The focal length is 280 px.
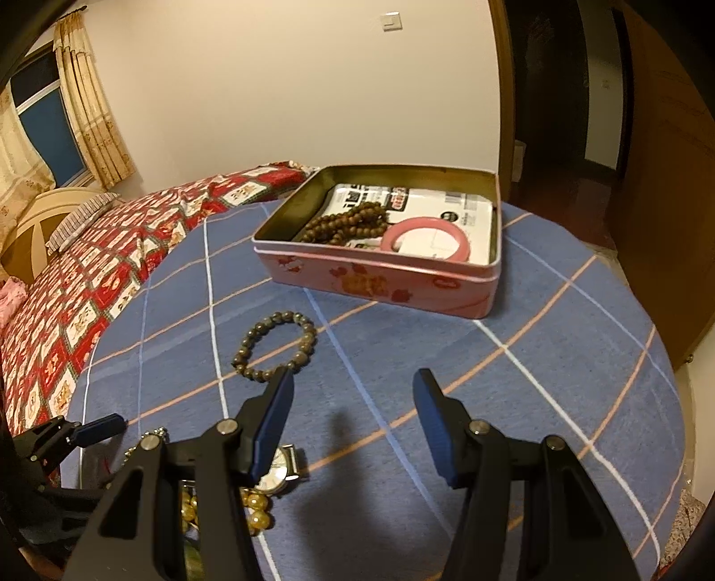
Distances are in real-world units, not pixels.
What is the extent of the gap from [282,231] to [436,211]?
15.7cm

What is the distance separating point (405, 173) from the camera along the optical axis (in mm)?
265

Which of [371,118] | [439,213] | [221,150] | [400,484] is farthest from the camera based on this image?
[221,150]

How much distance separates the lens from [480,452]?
65 mm

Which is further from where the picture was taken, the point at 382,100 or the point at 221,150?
the point at 221,150

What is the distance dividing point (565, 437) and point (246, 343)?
0.224m

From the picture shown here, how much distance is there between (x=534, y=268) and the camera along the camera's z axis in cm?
18.8

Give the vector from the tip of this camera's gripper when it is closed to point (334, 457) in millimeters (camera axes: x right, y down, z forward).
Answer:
(-9, 47, 4)

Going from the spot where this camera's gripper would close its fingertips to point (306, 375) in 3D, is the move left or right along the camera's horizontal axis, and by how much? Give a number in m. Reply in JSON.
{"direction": "left", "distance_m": 0.029}

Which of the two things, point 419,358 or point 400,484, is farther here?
point 419,358

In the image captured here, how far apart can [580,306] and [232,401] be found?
0.264m

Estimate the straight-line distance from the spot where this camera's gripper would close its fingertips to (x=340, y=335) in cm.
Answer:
6.3

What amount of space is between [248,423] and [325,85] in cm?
145.8

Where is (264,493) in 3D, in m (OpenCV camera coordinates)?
(-0.045, 0.101, 0.116)

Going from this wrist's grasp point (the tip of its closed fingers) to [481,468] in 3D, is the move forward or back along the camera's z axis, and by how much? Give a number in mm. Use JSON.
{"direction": "back", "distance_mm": 72}

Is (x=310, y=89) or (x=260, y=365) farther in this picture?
(x=310, y=89)

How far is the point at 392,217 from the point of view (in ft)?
0.871

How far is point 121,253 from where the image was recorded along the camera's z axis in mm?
400

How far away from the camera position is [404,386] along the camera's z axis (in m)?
0.155

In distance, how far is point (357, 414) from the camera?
149mm

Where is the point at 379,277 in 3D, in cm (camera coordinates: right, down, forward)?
(2.1, -1.8, 18.5)

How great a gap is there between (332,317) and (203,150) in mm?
2082

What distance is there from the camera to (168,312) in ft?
0.801

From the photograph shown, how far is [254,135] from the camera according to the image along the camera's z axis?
1.373 m

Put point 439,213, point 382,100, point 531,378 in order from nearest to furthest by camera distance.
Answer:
1. point 531,378
2. point 439,213
3. point 382,100

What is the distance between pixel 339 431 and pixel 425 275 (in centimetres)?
10.7

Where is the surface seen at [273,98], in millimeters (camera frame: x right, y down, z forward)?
(-414, -1132, 1147)
